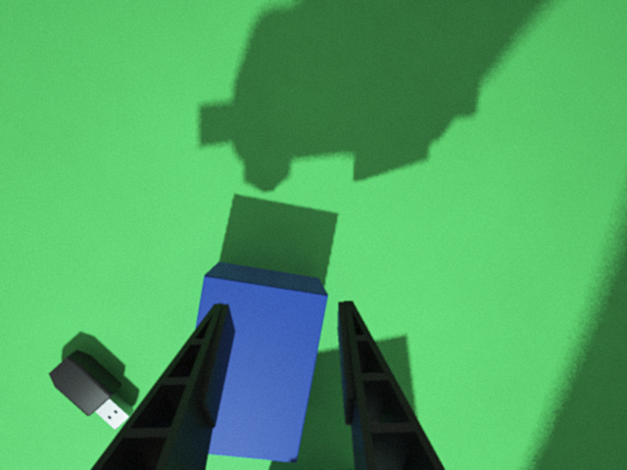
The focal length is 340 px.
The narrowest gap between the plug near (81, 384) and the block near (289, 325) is 1.0 in.
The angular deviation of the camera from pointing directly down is 8 deg.
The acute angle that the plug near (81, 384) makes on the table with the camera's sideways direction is 48 deg.
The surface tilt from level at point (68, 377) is 4 deg.
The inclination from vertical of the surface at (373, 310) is 90 deg.
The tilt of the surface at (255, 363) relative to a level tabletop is 0 deg.
